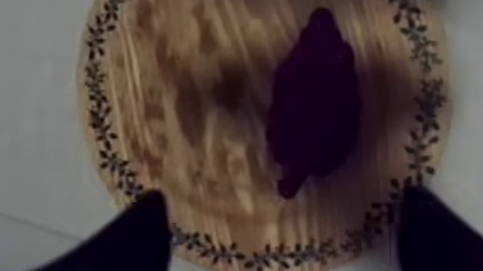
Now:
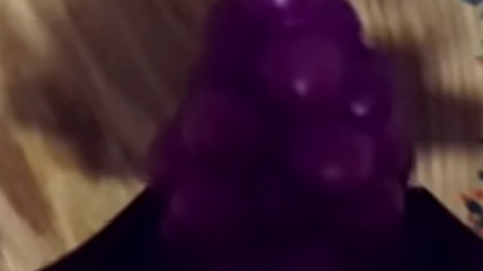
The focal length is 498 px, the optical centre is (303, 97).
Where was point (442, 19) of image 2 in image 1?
[393, 41]
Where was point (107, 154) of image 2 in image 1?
[243, 99]
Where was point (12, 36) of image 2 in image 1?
[210, 37]
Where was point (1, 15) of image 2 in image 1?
[207, 27]
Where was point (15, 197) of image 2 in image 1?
[185, 122]
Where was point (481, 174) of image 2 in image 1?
[416, 117]
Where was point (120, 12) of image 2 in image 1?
[263, 32]
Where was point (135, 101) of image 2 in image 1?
[262, 72]
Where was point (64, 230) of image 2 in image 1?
[207, 144]
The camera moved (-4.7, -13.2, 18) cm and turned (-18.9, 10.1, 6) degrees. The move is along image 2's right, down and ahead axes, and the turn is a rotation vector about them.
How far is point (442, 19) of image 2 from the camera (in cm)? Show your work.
Match in image 1: (393, 41)
Lens distortion: too large to triangulate
Depth by eye ≈ 14.1 cm
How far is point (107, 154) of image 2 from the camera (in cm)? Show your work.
Match in image 1: (243, 99)
Lens distortion: too large to triangulate
Depth by eye ≈ 16.7 cm
